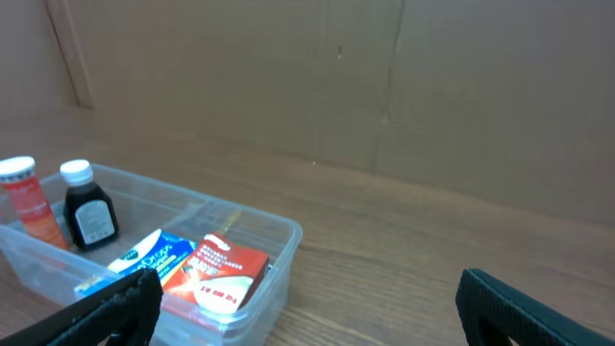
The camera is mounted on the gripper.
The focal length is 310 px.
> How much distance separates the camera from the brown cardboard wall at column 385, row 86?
The brown cardboard wall at column 385, row 86 has a depth from the camera of 58.3 centimeters.
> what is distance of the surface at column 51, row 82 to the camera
The surface at column 51, row 82 has a depth from the camera of 88.2 centimeters.
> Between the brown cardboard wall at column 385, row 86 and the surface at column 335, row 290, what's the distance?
In the real scene, the brown cardboard wall at column 385, row 86 and the surface at column 335, row 290 are separated by 38.5 centimeters, point to point.
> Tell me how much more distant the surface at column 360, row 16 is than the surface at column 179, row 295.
The depth of the surface at column 360, row 16 exceeds that of the surface at column 179, row 295 by 28.8 centimeters.
